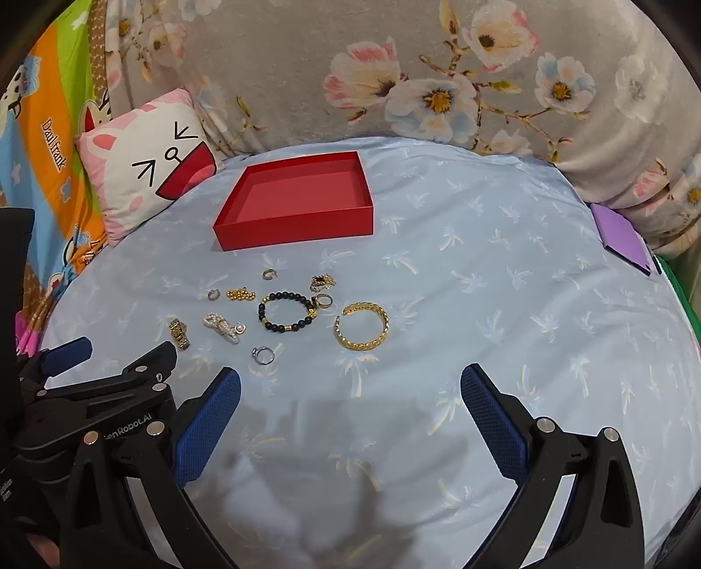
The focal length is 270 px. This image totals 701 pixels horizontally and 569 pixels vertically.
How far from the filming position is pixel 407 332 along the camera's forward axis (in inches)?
11.04

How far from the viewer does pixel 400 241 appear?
387mm

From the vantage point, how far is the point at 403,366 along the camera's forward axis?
25.4 centimetres

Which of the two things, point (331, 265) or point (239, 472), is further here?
point (331, 265)

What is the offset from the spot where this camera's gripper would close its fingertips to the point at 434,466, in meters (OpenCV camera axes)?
(0.068, 0.107, 0.057)

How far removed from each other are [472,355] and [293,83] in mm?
652

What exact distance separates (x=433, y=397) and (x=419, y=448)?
51 millimetres

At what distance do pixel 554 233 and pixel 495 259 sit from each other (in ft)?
0.62

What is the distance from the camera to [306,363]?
26.2 centimetres

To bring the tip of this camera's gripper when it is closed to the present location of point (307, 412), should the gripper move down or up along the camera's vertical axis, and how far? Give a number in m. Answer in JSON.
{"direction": "down", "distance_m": 0.070}

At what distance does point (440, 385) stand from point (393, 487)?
0.10 meters

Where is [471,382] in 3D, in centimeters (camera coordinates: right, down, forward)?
(5.0, 3.7, 10.2)

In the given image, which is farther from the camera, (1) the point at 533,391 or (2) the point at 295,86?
(2) the point at 295,86

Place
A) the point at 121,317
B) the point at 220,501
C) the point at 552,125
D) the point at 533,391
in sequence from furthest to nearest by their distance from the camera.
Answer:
1. the point at 552,125
2. the point at 121,317
3. the point at 533,391
4. the point at 220,501

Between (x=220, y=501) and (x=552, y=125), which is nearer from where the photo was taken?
(x=220, y=501)

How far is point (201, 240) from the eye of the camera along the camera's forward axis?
1.379 ft

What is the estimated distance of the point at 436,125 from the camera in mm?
538

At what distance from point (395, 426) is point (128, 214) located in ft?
2.23

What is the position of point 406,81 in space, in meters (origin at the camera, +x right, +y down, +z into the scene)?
(0.119, -0.465, 0.450)

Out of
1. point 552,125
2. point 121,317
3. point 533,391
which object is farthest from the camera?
point 552,125

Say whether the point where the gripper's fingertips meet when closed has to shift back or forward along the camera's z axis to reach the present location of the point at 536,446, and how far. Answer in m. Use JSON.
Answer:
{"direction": "back", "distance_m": 0.071}

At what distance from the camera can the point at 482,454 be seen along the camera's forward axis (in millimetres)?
187

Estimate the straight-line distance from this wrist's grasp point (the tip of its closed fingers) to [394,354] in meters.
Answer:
0.14

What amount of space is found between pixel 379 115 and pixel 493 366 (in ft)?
1.92

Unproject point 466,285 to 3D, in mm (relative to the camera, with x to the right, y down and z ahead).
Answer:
(145, -12, 322)

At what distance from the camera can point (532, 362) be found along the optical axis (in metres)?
0.24

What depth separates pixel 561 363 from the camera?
0.23 metres
